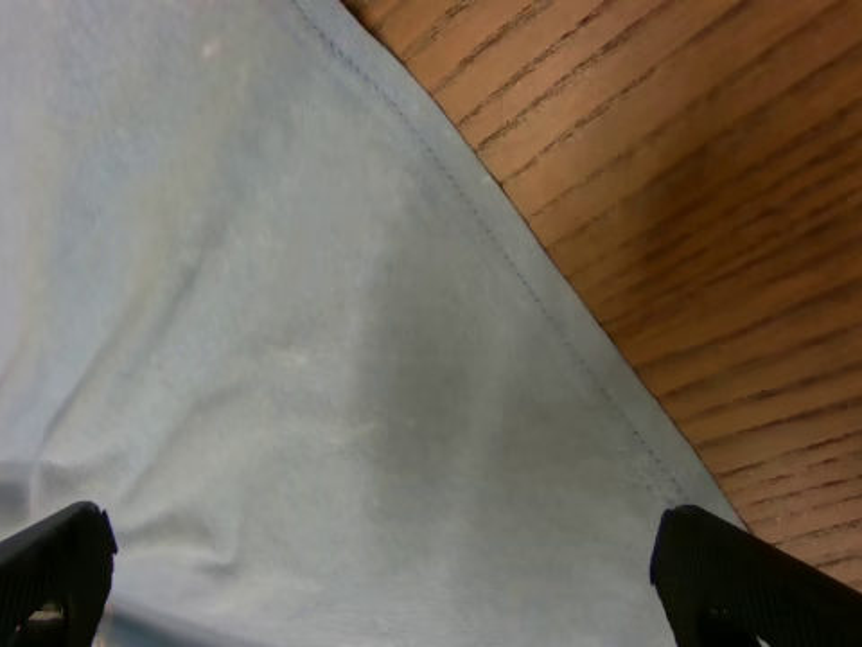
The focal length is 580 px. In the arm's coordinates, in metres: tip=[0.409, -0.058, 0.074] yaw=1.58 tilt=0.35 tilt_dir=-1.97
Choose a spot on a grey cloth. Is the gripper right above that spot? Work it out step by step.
Grey cloth: pixel (198, 308)
Where the gripper would land: (474, 364)
Offset right in the picture ≈ -0.094 m
Offset up in the picture ≈ 0.008 m
Picture right, in the arm's axes = (cos(yaw), sin(yaw)) = (cos(1.58), sin(1.58)) = (-0.009, 1.000)
Picture up, in the arm's axes = (-sin(yaw), cos(yaw)) = (-1.000, -0.009)
Move = offset right × picture right + offset up × picture up = -0.094 × (-0.009, 1.000) + 0.008 × (-1.000, -0.009) = (-0.007, -0.094) m
Target = tip + move = (0.409, -0.058) + (-0.007, -0.094) = (0.402, -0.152) m
Length of the move = √((-0.007)² + (-0.094)²) = 0.094 m
Lined up (within 0.02 m)? 0.094 ≥ 0.02, so no
